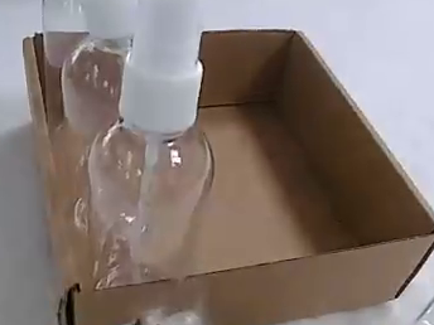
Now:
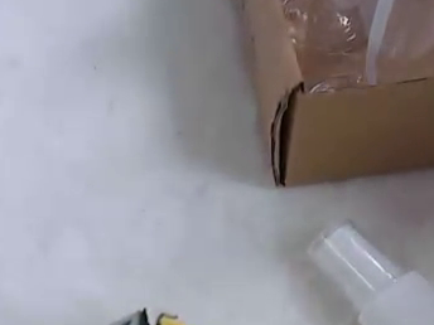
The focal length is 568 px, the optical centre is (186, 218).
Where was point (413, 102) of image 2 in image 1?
[163, 296]
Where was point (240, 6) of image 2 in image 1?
[47, 208]
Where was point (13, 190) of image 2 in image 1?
out of view
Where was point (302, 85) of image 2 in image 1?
[77, 285]
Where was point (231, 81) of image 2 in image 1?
[36, 270]
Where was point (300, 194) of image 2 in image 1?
out of view
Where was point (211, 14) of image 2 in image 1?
[22, 214]
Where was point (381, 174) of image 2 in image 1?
out of view
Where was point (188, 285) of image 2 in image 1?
out of view
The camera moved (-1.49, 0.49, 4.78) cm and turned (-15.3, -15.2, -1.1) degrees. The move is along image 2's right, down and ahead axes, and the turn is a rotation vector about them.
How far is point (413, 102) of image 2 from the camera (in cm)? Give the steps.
Match in image 1: (163, 296)
Lens distortion: small
Without the rotation = (163, 296) rotated by (15.3, 15.2, 1.1) degrees = (317, 144)
Parallax in x = 317 − 413 = -96 px
Pixels from centre = 317 − 186 = 131 px
Depth = (focal length × move right − pixels from centre × move ahead) / parallax = (568 × (-1.49) − 131 × 4.78) / (-96) = (-846.32 − 626.18) / (-96) = -1472.5 / (-96) = 15.3 cm
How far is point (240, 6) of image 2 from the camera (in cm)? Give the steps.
Match in image 1: (47, 208)
Lens distortion: small
Without the rotation = (47, 208) rotated by (15.3, 15.2, 1.1) degrees = (200, 52)
Parallax in y = 52 − 6 = 46 px
Pixels from centre = 52 − 218 = -166 px
Depth = (focal length × move down − pixels from centre × move ahead) / parallax = (568 × 0.49 − (-166) × 4.78) / 46 = (278.32 − (-793.48)) / 46 = 1071.8 / 46 = 23.3 cm
